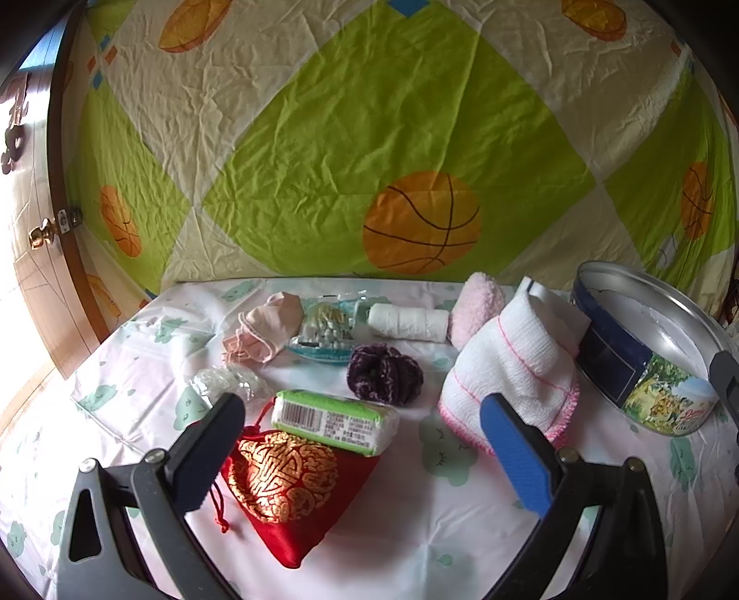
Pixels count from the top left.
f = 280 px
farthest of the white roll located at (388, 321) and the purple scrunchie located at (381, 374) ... the white roll
